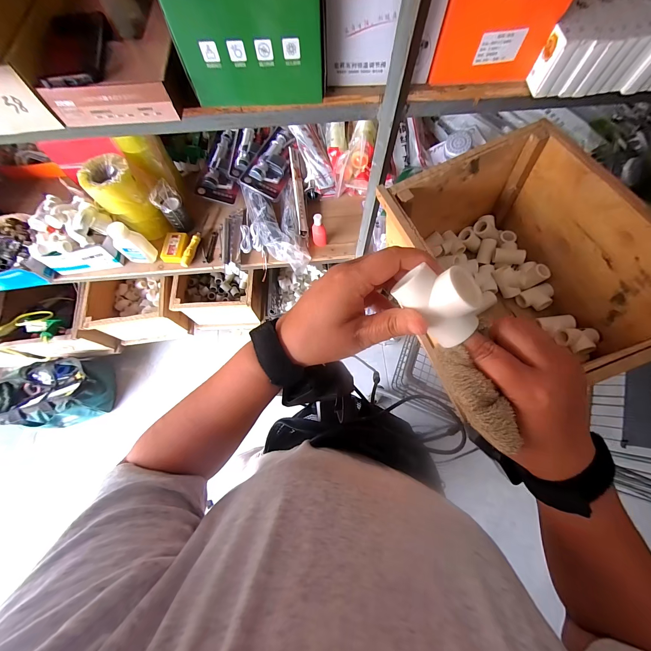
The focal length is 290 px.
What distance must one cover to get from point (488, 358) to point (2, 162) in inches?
58.42

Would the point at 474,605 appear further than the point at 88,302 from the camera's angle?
No

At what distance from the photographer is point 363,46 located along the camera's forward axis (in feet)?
1.40

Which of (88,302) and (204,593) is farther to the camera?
(88,302)

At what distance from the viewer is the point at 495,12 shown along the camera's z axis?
1.284ft

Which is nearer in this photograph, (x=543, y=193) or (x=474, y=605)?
(x=474, y=605)

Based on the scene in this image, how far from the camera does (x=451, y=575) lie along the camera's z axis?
0.18 m

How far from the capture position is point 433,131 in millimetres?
1055

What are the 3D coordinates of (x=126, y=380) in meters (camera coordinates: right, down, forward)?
(-0.947, 0.259, 1.359)

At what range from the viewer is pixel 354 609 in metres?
0.15

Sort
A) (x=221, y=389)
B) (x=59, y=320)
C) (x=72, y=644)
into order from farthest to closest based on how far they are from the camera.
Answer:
(x=59, y=320)
(x=221, y=389)
(x=72, y=644)

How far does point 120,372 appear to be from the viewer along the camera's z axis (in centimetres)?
134.7

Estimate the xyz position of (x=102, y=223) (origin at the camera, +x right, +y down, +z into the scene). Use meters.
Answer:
(-0.643, -0.295, 0.825)

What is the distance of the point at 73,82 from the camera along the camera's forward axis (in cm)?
39.3

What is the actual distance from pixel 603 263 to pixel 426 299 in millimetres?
501

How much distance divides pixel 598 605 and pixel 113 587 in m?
0.35

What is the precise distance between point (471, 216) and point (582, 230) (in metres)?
0.21

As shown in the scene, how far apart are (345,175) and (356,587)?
1.03 meters

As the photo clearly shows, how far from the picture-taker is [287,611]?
14.6 cm

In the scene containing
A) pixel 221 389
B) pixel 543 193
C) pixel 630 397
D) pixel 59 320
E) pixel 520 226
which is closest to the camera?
pixel 221 389

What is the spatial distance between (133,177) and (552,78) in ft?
3.07

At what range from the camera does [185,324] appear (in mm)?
1271

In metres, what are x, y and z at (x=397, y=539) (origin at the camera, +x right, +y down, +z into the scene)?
(0.050, 0.147, 0.197)
